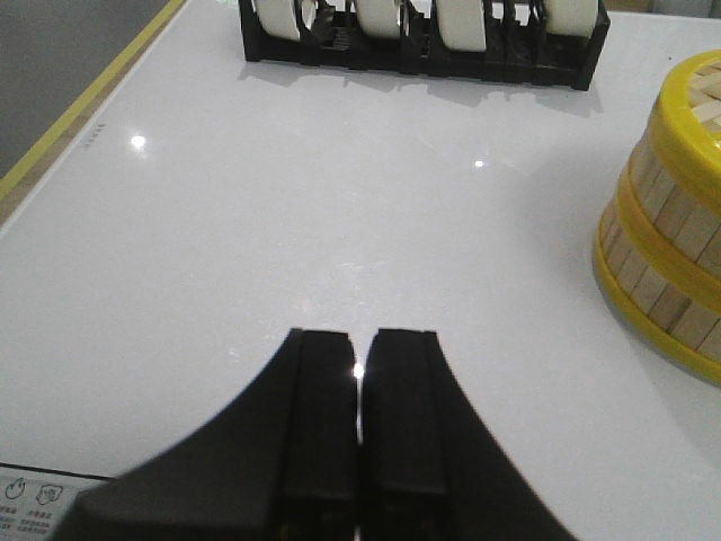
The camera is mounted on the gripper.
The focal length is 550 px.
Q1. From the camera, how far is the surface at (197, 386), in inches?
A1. 14.2

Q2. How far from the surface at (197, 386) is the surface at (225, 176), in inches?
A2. 8.5

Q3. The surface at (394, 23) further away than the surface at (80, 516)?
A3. Yes

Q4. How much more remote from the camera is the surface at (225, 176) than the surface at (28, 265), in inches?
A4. 3.3

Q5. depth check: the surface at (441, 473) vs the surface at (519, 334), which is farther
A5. surface at (519, 334)

